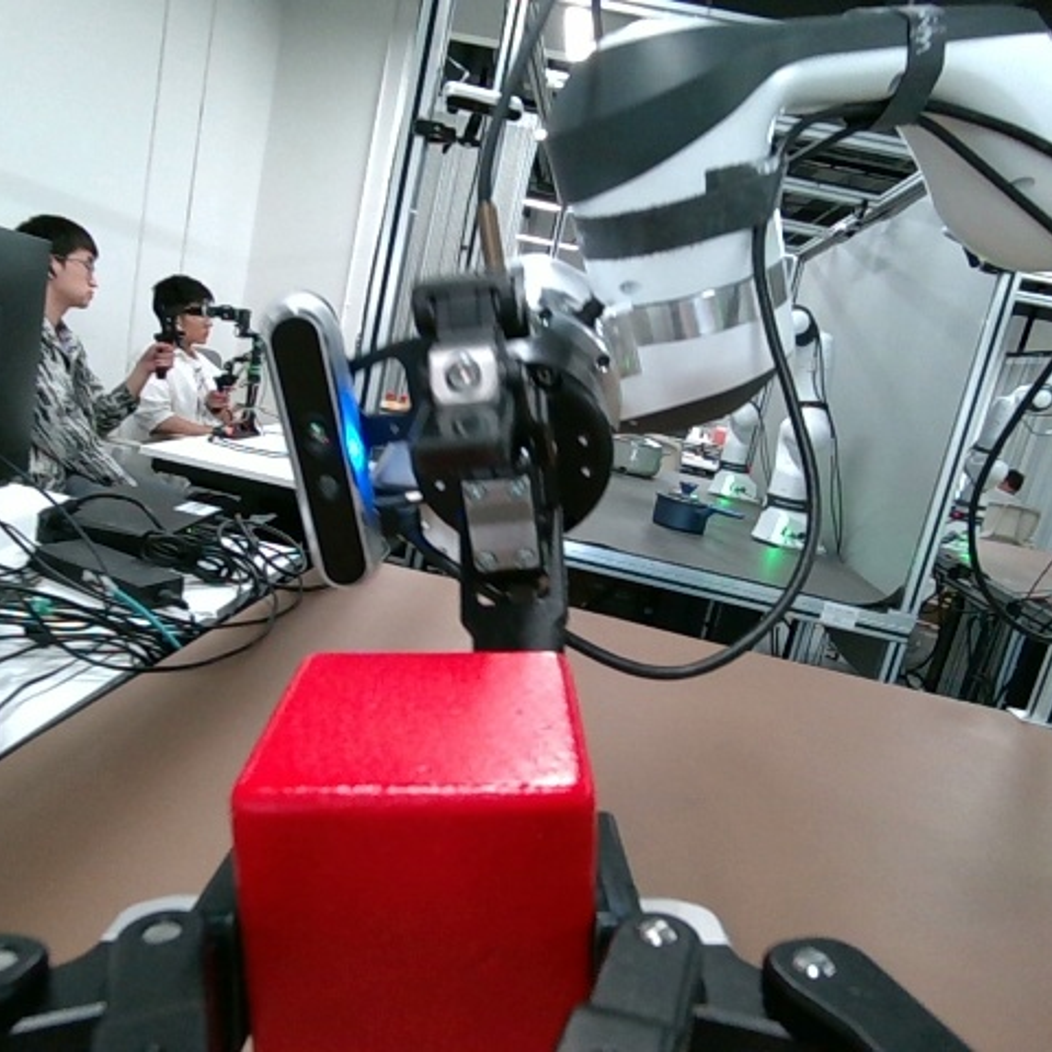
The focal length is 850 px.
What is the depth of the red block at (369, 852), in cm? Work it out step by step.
Physical span ≈ 4.8 cm
Endpoints: (235, 852), (595, 852)
Span in pixels = 595 − 235 = 360 px
Depth = focal length × physical span ÷ span in pixels = 850 × 4.8 ÷ 360 = 11.3 cm
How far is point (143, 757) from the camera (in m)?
0.731
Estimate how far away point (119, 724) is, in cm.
77.8
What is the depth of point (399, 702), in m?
0.134
